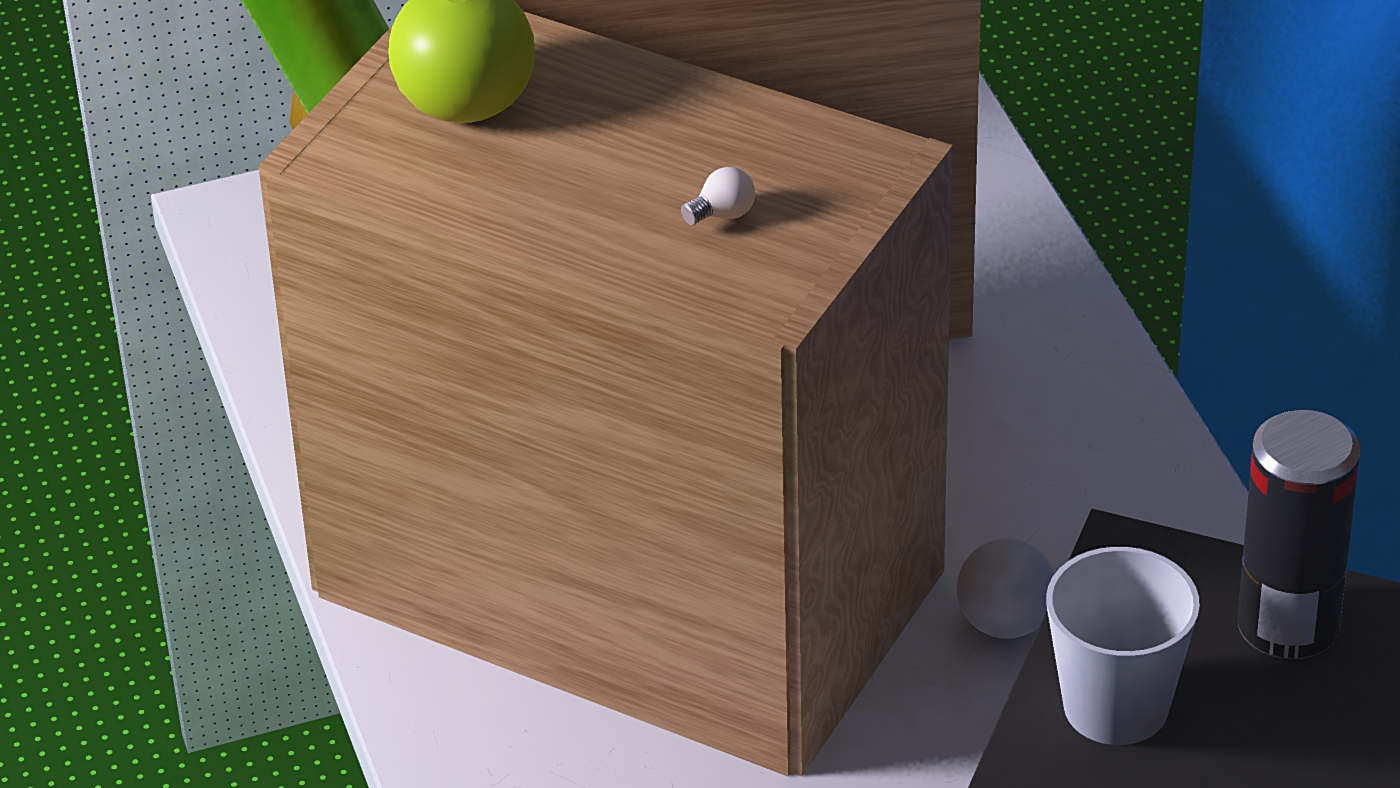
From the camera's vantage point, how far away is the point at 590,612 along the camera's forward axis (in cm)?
228.4

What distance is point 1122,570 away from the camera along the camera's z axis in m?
2.10

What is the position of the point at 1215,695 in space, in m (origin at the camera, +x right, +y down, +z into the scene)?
(0.264, 0.155, 2.128)

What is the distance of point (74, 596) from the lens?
3431 millimetres

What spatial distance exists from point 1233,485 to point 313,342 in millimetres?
566

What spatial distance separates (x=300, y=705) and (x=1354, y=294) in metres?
0.99

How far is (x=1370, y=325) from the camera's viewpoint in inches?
107.69

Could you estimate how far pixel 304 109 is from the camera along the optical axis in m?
2.55

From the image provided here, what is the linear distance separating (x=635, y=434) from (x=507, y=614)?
197mm

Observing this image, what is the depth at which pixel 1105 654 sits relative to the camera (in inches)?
80.52

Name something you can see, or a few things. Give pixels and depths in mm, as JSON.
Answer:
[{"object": "bulb", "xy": [721, 196], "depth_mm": 2131}, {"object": "can", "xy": [1297, 533], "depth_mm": 2078}]

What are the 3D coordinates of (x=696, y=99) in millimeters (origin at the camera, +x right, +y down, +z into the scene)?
(-2, -158, 2223)

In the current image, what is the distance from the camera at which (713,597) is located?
222.3 centimetres

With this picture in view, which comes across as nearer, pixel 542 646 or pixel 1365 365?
pixel 542 646

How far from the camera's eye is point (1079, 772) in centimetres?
209.1

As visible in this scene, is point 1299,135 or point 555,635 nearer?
point 555,635

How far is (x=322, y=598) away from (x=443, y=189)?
0.33 meters

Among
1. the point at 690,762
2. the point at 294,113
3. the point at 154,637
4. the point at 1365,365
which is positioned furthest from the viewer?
the point at 154,637
